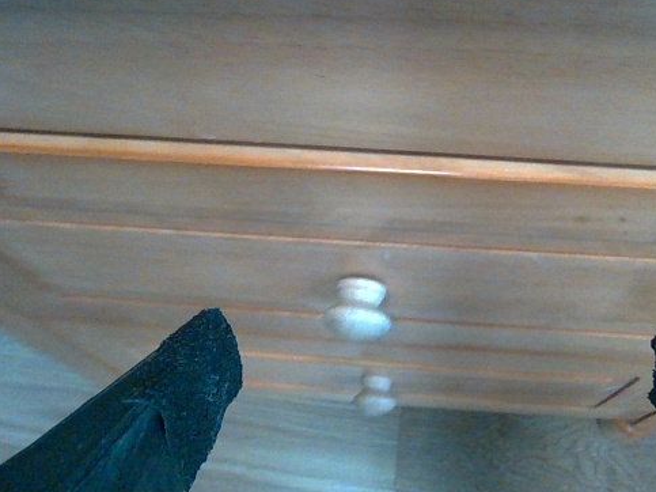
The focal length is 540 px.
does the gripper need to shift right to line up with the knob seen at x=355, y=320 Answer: No
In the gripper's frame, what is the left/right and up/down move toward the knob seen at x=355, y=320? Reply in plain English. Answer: In the tool frame, pointing the fingers straight at the knob seen at x=355, y=320 calls for a shift of 2.2 cm left and 7.6 cm down.
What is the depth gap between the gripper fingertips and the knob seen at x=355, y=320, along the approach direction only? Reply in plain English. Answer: To be level with the knob seen at x=355, y=320, the gripper must still advance 8.6 cm.
